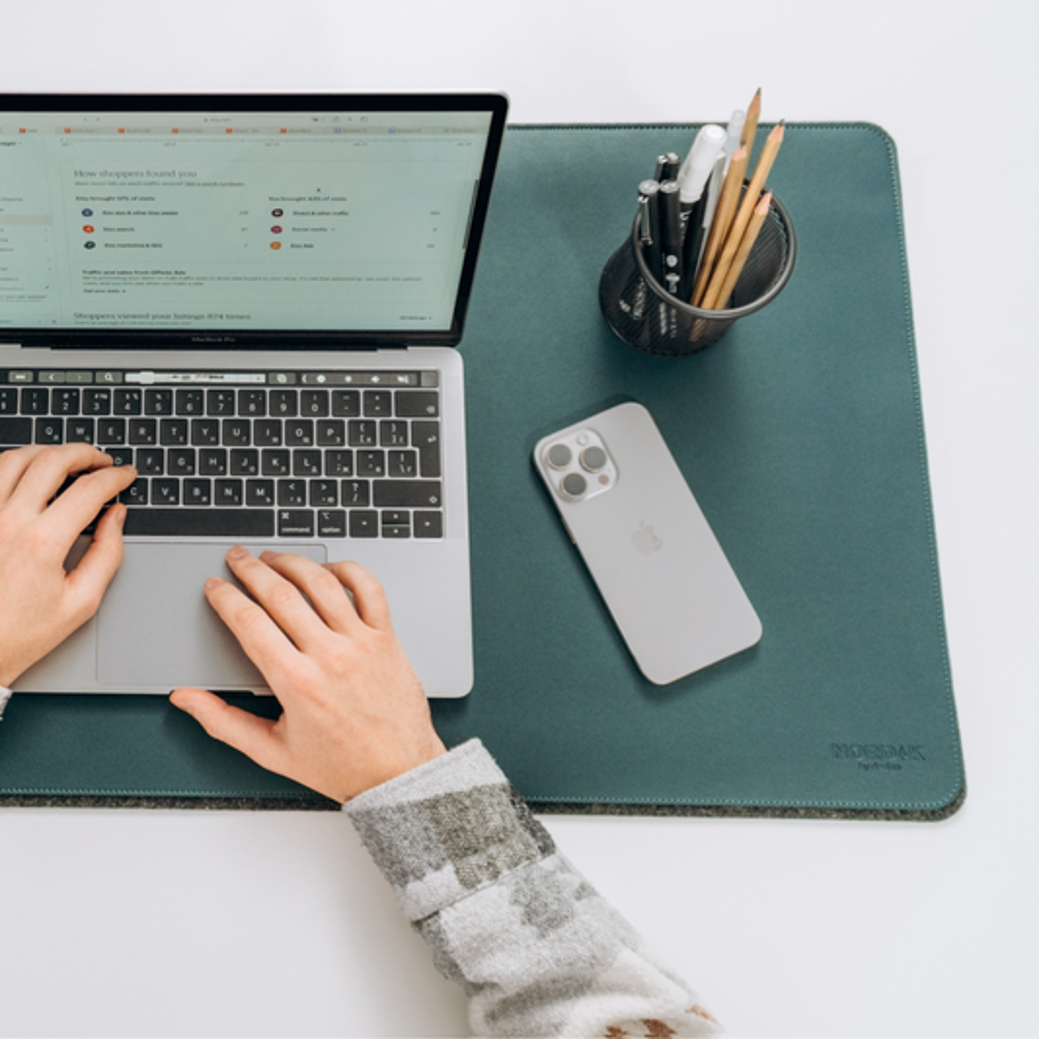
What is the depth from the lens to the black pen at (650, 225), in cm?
55.5
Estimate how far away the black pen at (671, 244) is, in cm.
55.7
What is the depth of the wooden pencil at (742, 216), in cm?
54.6
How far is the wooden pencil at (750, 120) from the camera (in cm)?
51.5
